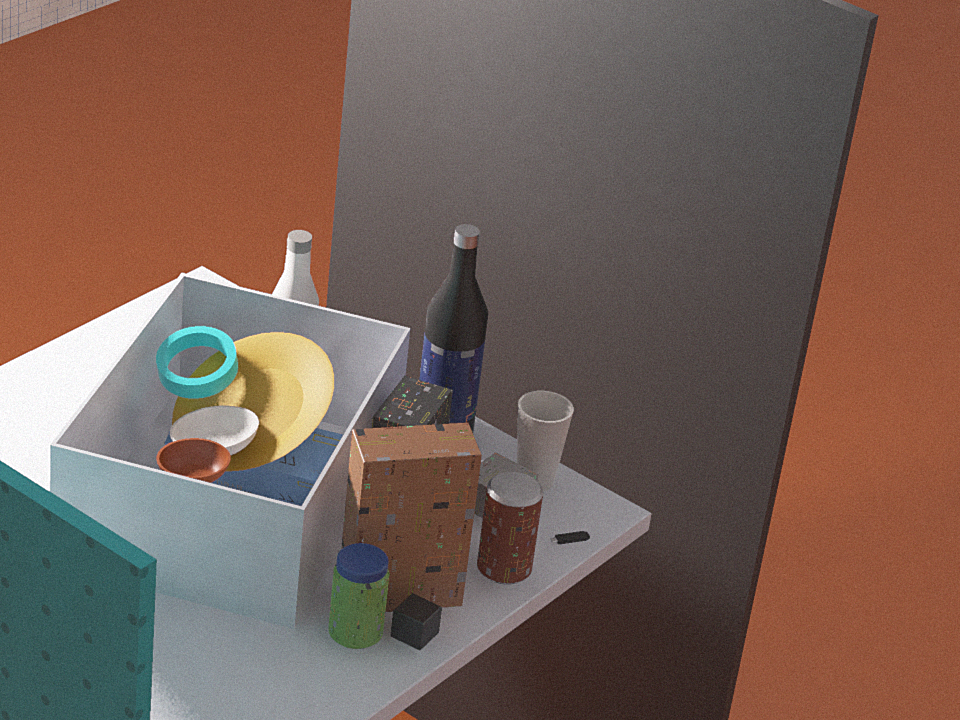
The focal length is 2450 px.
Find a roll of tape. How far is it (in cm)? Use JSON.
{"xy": [203, 383], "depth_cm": 291.4}
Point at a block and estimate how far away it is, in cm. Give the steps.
Position in the image: (416, 621)
Opposite edges: (393, 610), (438, 632)
Size in pixels = √((438 − 393)² + (632 − 610)²) = 50 px
Physical size ≈ 6.0 cm
Distance from the camera = focal length × physical size / size in pixels = 2450 × 6.0 / 50 = 294.0 cm
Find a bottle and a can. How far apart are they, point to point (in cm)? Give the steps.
Bottle: at (457, 330), depth ≈ 299.6 cm
Can: at (509, 527), depth ≈ 283.2 cm
Gap in the image plane ≈ 23.8 cm
Depth gap = 299.6 − 283.2 = 16.4 cm
Straight-line distance = √(gap in the image plane² + depth gap²) = √(23.8² + 16.4²) = 28.9 cm
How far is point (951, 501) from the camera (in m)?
4.62
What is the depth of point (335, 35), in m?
5.99
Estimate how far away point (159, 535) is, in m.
2.76
